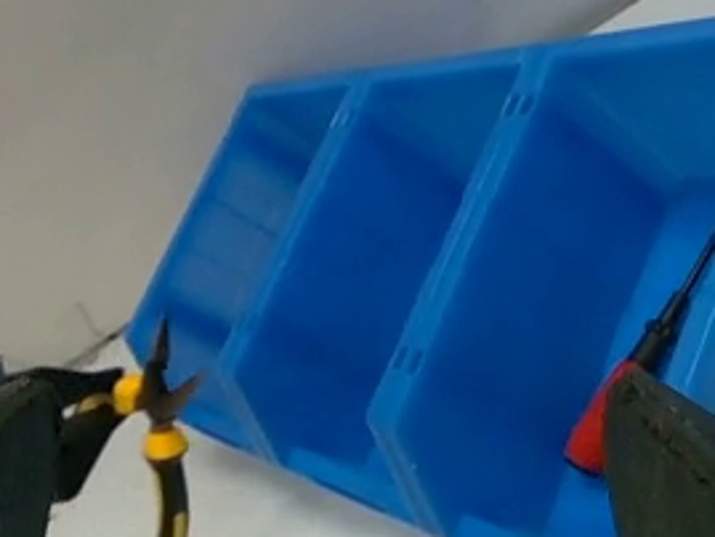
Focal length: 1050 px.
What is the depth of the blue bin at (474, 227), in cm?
46.7
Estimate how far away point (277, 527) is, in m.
0.675
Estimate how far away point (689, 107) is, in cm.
47.4
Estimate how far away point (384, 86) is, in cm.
60.6
